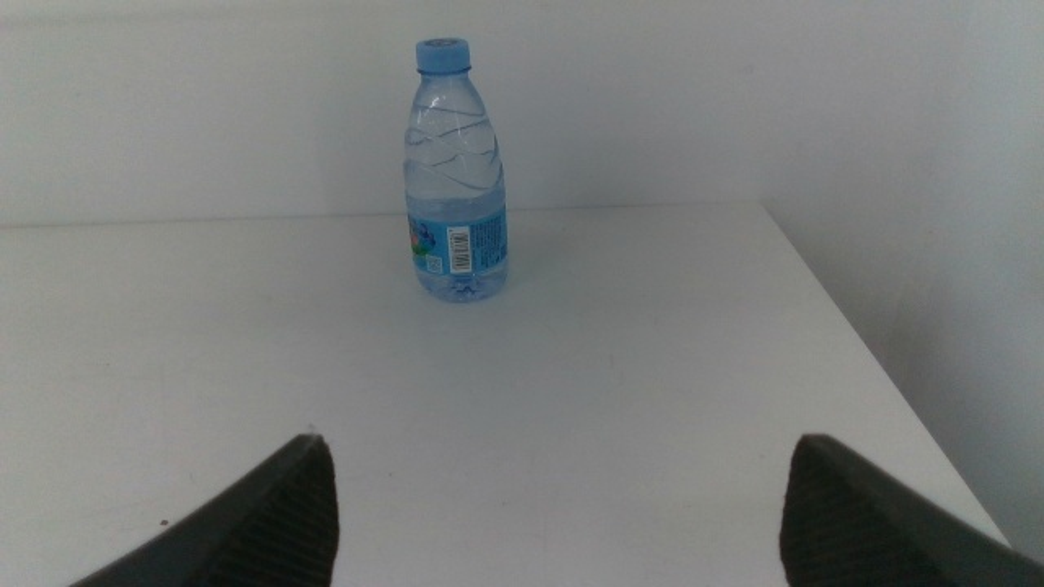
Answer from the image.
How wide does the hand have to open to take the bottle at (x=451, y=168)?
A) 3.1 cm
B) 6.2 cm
B
